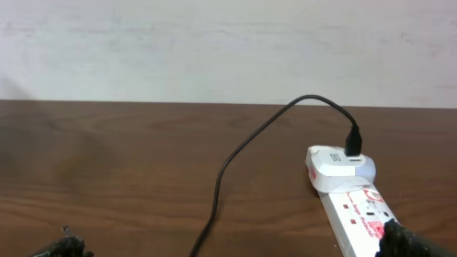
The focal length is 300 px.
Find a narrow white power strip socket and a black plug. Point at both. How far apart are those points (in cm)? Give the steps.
Narrow white power strip socket: pixel (341, 174), depth ~ 32.7 cm
Black plug: pixel (354, 141), depth ~ 33.2 cm
Offset in the image plane ~ 4.0 cm
Depth offset = 33.2 - 32.7 = 0.5 cm
Distance = sqrt(offset in the image plane**2 + depth offset**2) = sqrt(4.0**2 + 0.5**2) = 4.0 cm
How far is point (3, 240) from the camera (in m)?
0.308
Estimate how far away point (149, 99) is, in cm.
61.7
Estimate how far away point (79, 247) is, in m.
0.097
